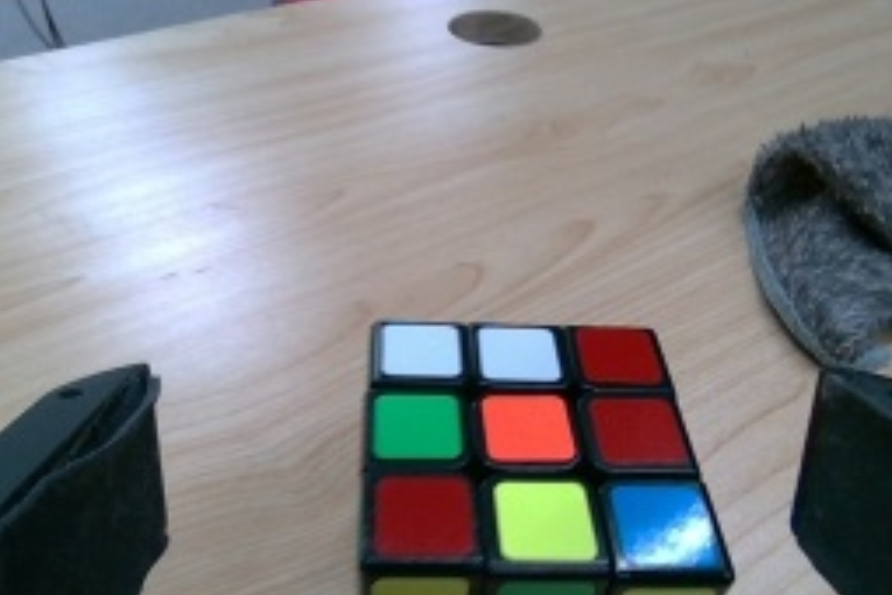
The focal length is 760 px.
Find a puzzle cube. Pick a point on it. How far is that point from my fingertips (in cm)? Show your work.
Where the fingertips would meet: pixel (466, 442), depth ≈ 11.4 cm
Puzzle cube: pixel (526, 526), depth ≈ 11.6 cm
Forward = object depth − fingertip depth = 11.6 − 11.4 = 0.2 cm
Right of the fingertips ≈ 0.9 cm
Down from the fingertips ≈ 1.3 cm
Distance = √(forward² + right² + down²) = √(0.2² + 0.9² + 1.3²) = 1.6 cm
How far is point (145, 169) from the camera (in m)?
0.291
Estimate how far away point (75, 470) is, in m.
0.074
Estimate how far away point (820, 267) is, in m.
0.236
